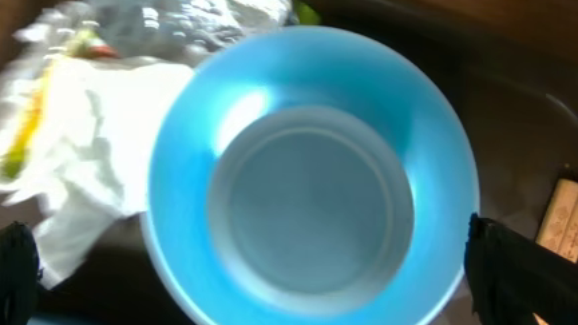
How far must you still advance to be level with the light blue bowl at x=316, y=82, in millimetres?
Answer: 90 millimetres.
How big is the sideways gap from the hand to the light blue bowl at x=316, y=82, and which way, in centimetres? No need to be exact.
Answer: 3 centimetres right.
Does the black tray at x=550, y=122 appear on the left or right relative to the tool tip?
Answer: Right.
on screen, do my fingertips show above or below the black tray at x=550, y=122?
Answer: Below.
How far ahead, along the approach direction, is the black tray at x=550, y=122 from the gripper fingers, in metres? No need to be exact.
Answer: 0.10 metres.
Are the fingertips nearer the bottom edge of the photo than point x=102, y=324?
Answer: No.
